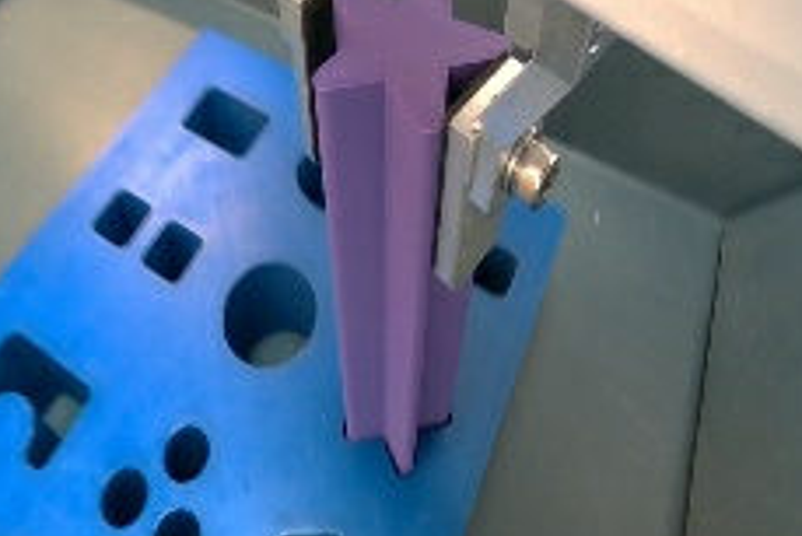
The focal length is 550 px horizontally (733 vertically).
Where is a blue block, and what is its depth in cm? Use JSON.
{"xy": [110, 422], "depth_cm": 22.7}
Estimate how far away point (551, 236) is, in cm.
26.9
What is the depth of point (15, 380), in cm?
25.7
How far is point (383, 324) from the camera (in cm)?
16.8
